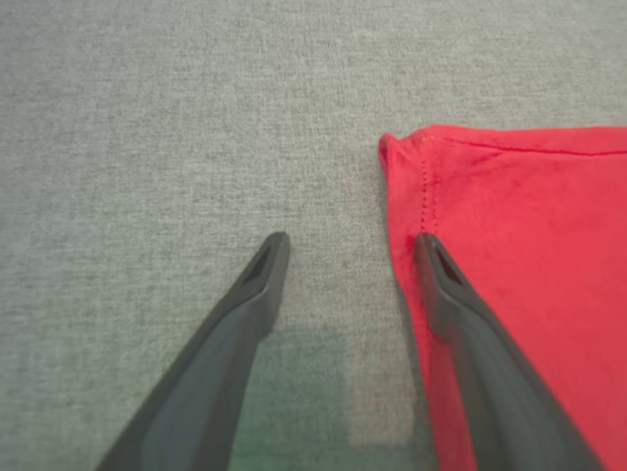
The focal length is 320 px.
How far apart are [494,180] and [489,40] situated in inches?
2.97

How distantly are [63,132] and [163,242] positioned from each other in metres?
0.058

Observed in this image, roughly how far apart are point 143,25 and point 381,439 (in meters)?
0.175

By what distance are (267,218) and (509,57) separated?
12.8cm

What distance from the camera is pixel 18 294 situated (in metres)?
0.098

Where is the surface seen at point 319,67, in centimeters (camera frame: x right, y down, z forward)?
(0.2, -6.7, 12.4)

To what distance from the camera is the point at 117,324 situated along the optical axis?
0.311 ft

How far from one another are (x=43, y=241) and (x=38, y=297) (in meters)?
0.018

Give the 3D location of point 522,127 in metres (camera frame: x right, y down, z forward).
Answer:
(0.082, -0.043, 0.116)

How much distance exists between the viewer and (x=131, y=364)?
0.301 ft

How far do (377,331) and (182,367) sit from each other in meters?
0.053

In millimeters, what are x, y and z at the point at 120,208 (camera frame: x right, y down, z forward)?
(-61, -9, 106)

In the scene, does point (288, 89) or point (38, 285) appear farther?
point (288, 89)

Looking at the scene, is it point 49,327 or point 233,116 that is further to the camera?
point 233,116

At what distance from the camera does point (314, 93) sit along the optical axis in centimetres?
12.0

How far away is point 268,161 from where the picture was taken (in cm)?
11.0

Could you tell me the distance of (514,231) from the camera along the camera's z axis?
0.100 meters

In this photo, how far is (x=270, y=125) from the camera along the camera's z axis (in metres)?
0.115

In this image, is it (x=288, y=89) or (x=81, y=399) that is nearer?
(x=81, y=399)

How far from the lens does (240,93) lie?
12.0 centimetres

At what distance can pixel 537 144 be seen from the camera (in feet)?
0.361
